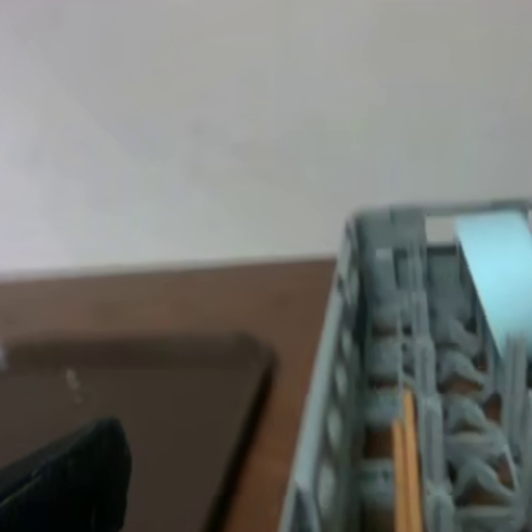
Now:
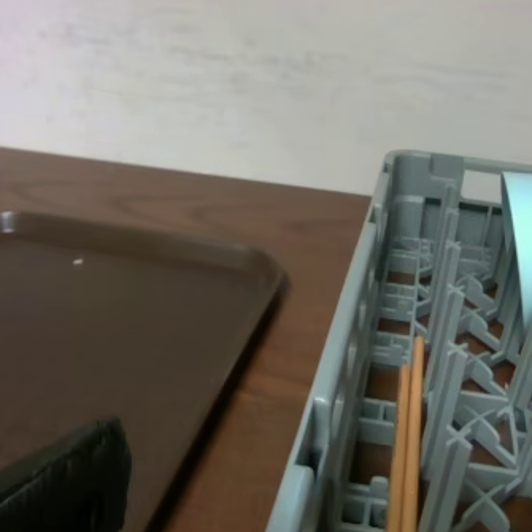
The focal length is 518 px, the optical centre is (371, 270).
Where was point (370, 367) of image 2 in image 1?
[366, 429]
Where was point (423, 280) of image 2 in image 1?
[405, 330]
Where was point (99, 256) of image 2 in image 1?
[90, 369]
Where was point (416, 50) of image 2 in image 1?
[359, 113]
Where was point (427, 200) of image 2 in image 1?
[396, 252]
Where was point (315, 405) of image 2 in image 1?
[299, 490]
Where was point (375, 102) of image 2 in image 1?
[331, 168]
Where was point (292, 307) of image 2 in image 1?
[283, 382]
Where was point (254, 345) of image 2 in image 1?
[251, 429]
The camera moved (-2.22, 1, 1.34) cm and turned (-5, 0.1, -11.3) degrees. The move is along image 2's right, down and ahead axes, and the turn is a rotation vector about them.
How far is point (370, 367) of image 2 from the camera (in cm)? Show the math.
In image 1: (366, 429)
Lens distortion: small
Without the rotation = (366, 429) rotated by (5, -0.1, 11.3) degrees = (339, 377)
Disparity in x = 339 - 370 = -31 px
Pixels from centre = 339 - 371 = -32 px
Depth = (focal length × move right - pixels from centre × move ahead) / disparity = (518 × (-2.22) - (-32) × 1.34) / (-31) = (-1149.96 - (-42.88)) / (-31) = -1107.08 / (-31) = 35.7 cm
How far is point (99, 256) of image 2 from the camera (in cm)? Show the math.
In image 1: (90, 369)
Lens distortion: small
Without the rotation = (90, 369) rotated by (5, -0.1, 11.3) degrees = (82, 267)
Disparity in x = 82 - 99 = -17 px
Pixels from centre = 82 - 371 = -289 px
Depth = (focal length × move right - pixels from centre × move ahead) / disparity = (518 × (-2.22) - (-289) × 1.34) / (-17) = (-1149.96 - (-387.26)) / (-17) = -762.7 / (-17) = 44.9 cm
